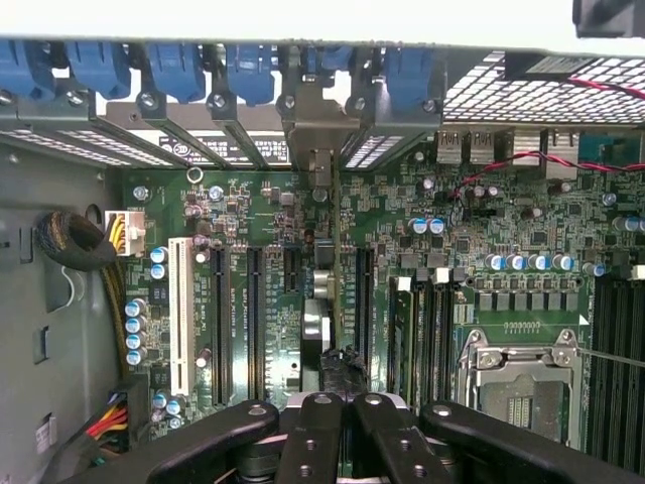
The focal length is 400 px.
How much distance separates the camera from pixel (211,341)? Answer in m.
0.228m
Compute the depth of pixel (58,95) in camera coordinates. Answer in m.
0.111m
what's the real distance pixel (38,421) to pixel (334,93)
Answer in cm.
17.7cm
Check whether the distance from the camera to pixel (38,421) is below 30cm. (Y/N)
Y
